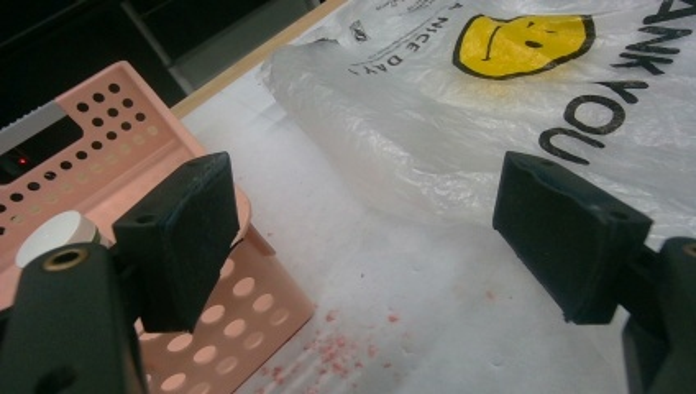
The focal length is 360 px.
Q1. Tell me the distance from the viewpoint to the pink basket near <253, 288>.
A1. Roughly 14.3cm from the viewpoint.

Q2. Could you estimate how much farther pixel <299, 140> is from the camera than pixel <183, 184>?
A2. My estimate is 20.6cm.

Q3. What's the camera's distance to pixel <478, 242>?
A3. It's about 18.0cm away.

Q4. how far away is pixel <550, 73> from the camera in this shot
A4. That's 24.4cm.

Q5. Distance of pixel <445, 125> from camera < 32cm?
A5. Yes

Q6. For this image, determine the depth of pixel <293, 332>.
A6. Roughly 17.7cm.

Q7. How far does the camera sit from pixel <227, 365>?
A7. Close to 15.6cm.

